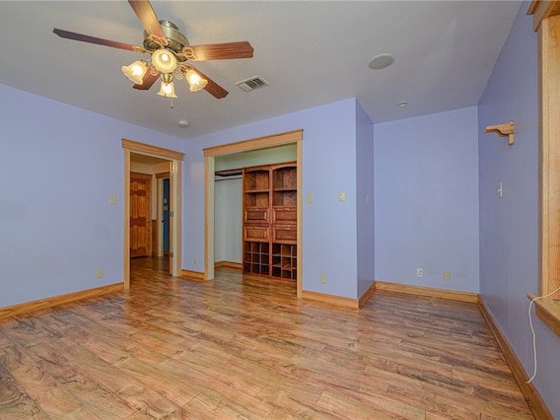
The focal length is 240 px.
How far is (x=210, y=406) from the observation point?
1.40 meters

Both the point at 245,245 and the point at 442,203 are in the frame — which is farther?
the point at 245,245

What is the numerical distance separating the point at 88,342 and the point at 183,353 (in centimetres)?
92

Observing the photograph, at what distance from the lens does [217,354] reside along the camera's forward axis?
1.93 m

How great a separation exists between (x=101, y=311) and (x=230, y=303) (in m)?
1.48

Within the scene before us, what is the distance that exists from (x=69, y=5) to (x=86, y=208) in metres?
2.49

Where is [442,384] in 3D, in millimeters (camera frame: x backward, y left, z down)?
(-1624, -1063, 1146)

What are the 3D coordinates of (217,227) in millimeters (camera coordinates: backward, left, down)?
(-5362, 1410, 384)

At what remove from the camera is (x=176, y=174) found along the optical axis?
4523 millimetres

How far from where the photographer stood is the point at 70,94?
2795 millimetres

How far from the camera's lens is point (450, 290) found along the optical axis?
10.8 feet

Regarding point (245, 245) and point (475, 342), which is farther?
point (245, 245)

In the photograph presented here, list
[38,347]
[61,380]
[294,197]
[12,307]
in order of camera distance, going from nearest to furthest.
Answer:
[61,380] < [38,347] < [12,307] < [294,197]

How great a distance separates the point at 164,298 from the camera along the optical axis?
3238 millimetres

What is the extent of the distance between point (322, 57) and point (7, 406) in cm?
331

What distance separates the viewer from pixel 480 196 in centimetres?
307

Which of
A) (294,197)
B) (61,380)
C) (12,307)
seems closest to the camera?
(61,380)

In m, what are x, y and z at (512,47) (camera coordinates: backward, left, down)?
(-1.85, -1.72, -1.21)

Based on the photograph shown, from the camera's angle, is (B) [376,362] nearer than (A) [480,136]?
Yes

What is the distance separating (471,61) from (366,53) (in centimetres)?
101

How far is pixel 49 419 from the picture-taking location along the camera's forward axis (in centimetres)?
130

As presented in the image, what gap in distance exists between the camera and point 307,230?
3280 mm

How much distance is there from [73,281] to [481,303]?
16.7 feet
